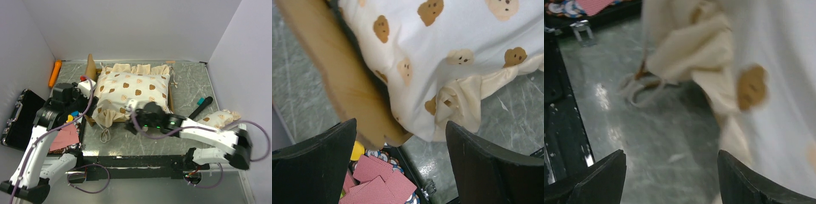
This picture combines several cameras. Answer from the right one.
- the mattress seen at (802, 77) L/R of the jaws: right
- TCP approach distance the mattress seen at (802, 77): 4.2 centimeters
